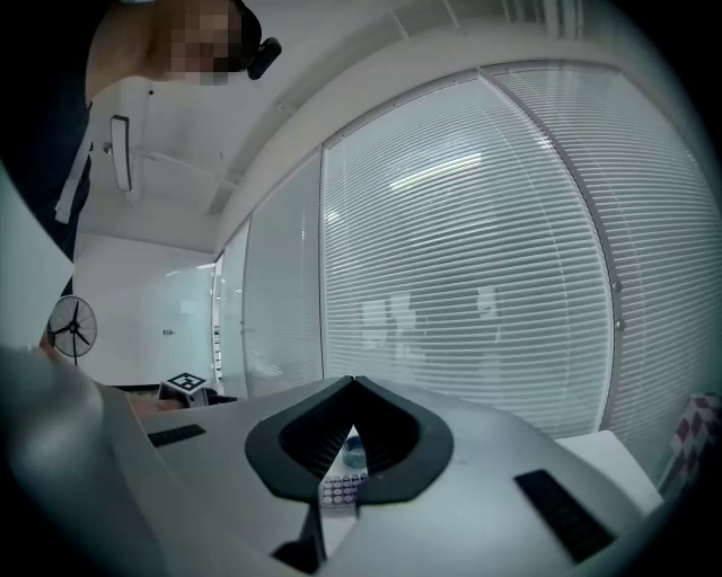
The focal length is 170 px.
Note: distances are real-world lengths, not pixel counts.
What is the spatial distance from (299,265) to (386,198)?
54.4cm

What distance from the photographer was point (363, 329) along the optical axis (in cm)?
61.8

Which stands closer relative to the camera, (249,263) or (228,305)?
(249,263)

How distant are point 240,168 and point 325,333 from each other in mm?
2652

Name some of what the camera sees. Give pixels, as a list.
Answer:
- calculator (335, 489)

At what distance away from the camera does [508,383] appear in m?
0.348

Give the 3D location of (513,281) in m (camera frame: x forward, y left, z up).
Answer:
(0.371, -0.411, 0.022)

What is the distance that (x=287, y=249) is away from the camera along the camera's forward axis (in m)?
0.948

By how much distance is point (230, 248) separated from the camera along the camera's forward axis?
1719 mm

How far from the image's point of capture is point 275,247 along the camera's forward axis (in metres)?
1.034

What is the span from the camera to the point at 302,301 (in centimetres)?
82.1

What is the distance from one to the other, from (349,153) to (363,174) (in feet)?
0.697

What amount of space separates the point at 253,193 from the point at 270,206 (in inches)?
25.49

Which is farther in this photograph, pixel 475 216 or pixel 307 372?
pixel 307 372

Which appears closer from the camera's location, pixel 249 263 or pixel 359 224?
pixel 359 224

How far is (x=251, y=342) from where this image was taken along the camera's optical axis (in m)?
1.173

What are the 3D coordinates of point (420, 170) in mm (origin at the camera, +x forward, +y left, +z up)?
(536, -214, 439)

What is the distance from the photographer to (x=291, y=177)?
1.036 metres
